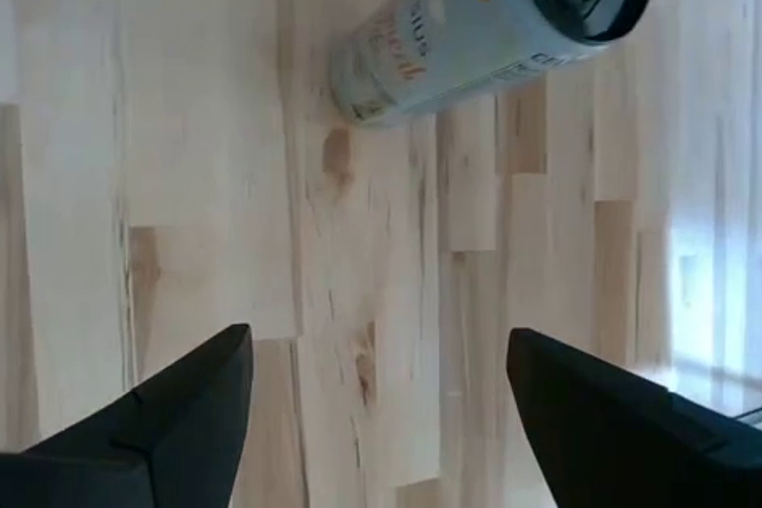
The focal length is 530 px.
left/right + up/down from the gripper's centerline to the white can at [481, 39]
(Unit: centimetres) Correction is 3.7 centimeters right and 6.3 centimeters up.
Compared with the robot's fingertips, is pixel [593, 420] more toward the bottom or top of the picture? Pixel [593, 420] is nearer the bottom of the picture than the robot's fingertips.
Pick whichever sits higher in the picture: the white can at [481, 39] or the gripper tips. The white can at [481, 39] is higher in the picture.
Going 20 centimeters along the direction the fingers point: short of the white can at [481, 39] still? No
